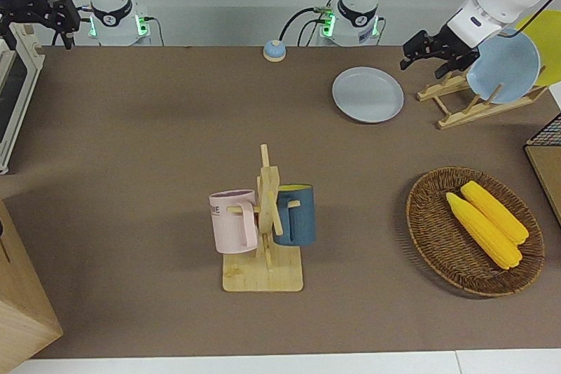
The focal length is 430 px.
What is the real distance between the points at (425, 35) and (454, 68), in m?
0.13
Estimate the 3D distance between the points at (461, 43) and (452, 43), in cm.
1.7
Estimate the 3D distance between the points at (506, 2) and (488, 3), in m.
0.03
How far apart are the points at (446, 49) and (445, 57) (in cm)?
2.8
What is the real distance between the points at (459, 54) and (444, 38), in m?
0.07
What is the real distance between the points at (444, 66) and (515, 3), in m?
0.24
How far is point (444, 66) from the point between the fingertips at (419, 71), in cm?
5.4
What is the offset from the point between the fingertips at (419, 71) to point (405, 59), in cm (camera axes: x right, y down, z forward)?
-4.5, -2.2, -3.5
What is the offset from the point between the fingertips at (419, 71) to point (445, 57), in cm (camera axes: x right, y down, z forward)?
3.0, -2.1, -6.0
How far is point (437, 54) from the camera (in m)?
0.89
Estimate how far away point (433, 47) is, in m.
0.89
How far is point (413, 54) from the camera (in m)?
0.91
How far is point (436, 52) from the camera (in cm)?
88.7
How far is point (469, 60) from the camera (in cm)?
91.3
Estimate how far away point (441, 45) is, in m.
0.88
